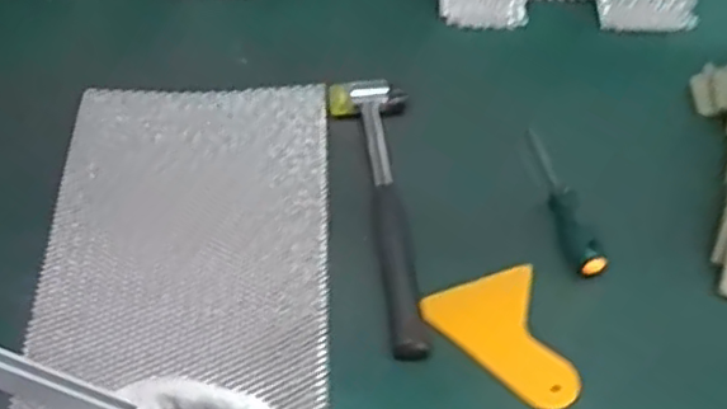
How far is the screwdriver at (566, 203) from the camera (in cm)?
55.7
